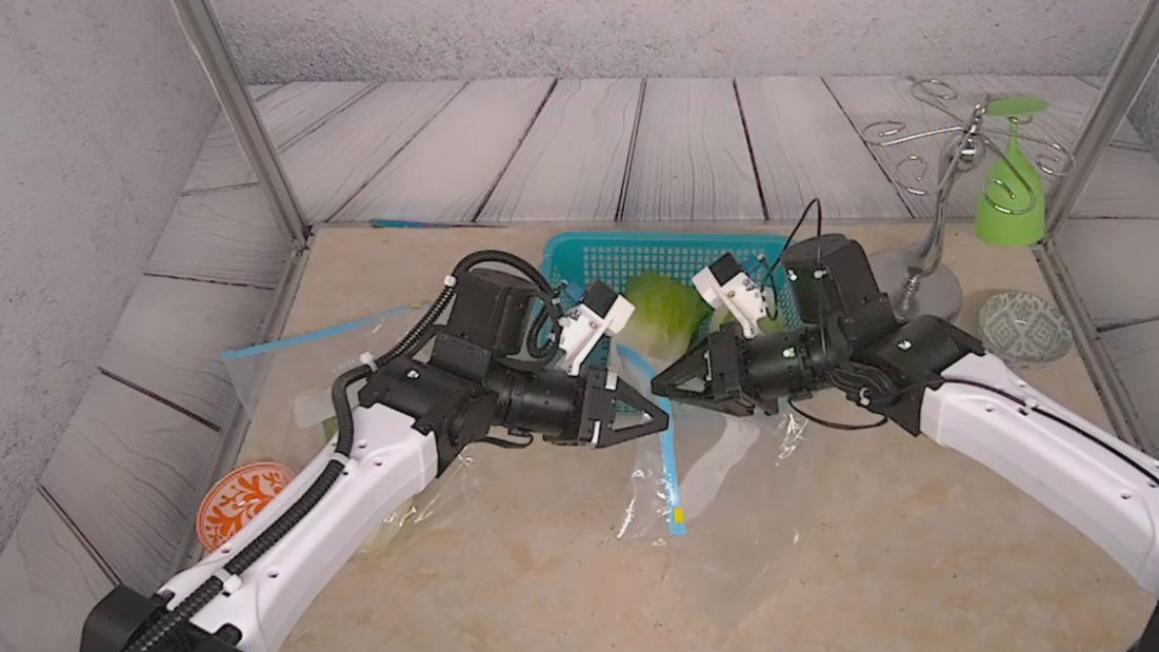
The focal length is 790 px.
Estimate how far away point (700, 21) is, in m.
1.026
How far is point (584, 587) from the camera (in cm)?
88.2
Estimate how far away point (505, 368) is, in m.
0.664
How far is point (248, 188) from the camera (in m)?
1.152
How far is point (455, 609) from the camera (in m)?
0.866
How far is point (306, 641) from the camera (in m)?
0.844
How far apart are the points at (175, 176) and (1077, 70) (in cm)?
116.9
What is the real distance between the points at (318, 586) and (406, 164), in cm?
80.6
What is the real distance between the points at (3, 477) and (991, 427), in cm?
80.3
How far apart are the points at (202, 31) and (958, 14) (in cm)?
94.9
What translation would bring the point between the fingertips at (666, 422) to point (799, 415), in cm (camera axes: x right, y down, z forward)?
11.1, -1.5, -5.0
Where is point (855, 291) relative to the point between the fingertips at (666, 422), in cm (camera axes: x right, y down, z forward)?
14.3, -12.2, -10.4
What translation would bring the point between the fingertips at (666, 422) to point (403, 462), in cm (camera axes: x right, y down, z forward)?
-18.5, -0.8, -19.6
